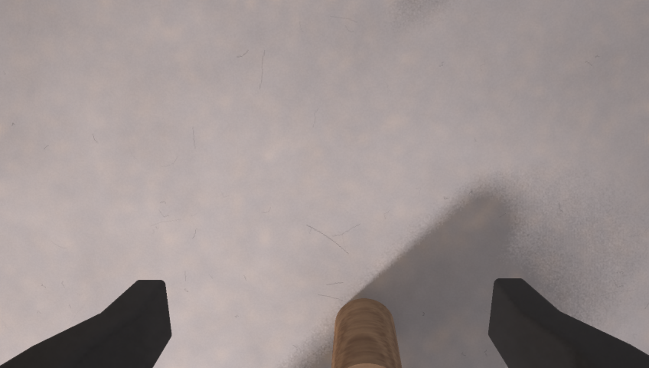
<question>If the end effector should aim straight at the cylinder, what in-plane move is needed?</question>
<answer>Right by 15 millimeters; down by 40 millimeters.</answer>
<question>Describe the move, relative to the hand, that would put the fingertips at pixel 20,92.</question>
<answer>Left by 144 millimeters; up by 56 millimeters; forward by 91 millimeters.</answer>
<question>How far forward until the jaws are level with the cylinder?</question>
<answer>43 millimeters.</answer>
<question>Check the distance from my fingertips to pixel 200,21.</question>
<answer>135 millimeters.</answer>
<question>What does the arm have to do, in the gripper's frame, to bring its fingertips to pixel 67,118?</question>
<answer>Left by 122 millimeters; up by 44 millimeters; forward by 89 millimeters.</answer>
